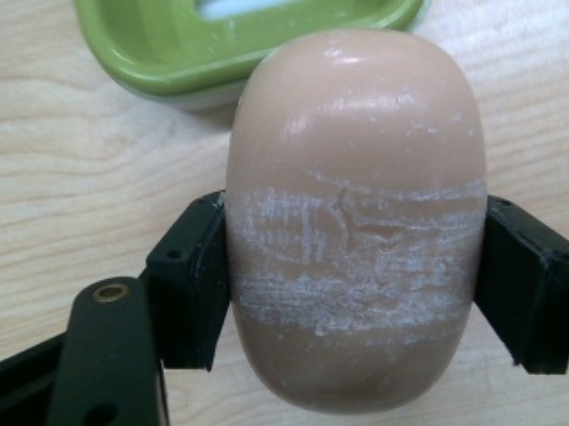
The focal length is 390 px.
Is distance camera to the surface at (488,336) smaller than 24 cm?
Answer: Yes
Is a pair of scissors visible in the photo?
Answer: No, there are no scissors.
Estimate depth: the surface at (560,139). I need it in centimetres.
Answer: 12
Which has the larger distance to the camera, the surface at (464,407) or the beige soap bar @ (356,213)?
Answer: surface at (464,407)
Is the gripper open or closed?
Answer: The gripper is closed around a rounded, beige object.
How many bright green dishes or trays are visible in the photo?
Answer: There is one bright green dish, partly in view.
